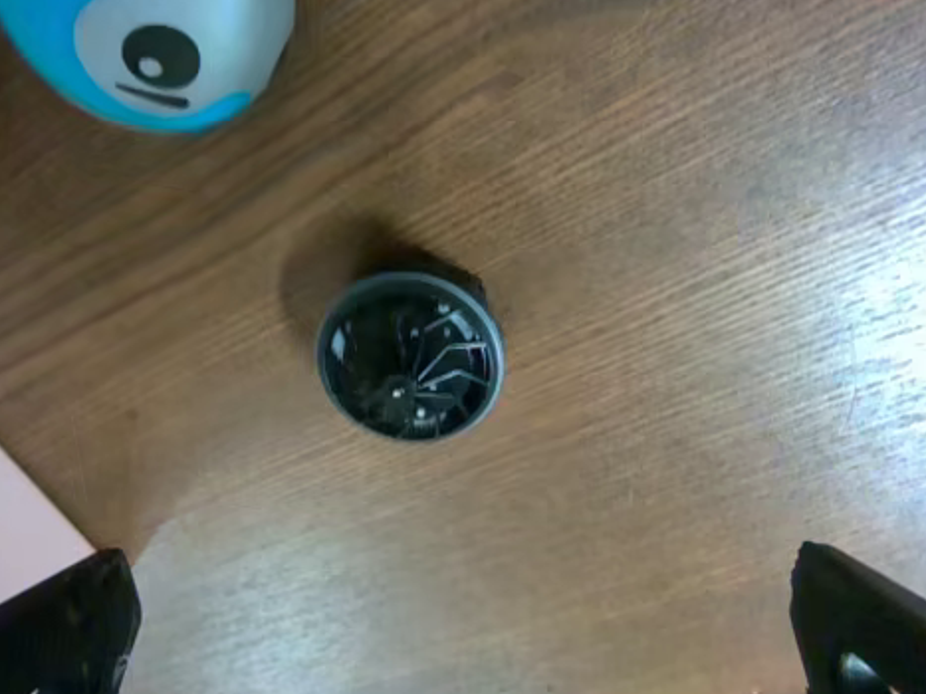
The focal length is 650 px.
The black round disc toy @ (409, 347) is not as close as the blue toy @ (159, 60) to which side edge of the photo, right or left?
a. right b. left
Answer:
b
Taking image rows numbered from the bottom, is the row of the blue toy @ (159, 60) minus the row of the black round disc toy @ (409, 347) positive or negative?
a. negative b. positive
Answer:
b
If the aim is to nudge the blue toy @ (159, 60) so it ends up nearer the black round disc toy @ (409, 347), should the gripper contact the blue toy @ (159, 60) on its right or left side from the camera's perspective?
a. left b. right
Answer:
a
